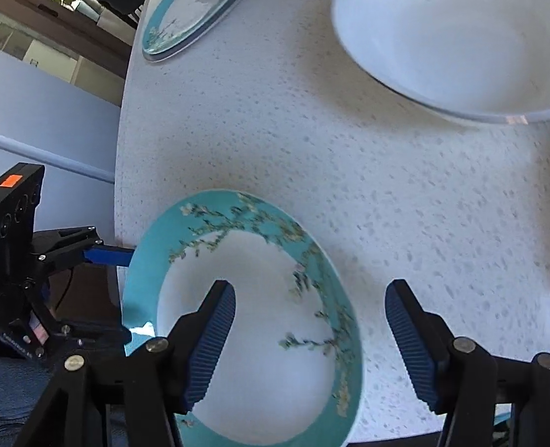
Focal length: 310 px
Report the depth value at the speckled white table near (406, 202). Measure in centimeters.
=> 16
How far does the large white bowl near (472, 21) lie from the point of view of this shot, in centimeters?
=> 14
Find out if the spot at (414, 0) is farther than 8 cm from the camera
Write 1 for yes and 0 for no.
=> 1
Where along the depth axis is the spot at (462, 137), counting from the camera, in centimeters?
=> 15
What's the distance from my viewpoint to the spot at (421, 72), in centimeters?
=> 16
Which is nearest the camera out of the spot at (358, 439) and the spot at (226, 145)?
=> spot at (358, 439)
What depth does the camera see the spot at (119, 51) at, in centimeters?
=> 119
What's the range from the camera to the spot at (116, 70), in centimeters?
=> 126
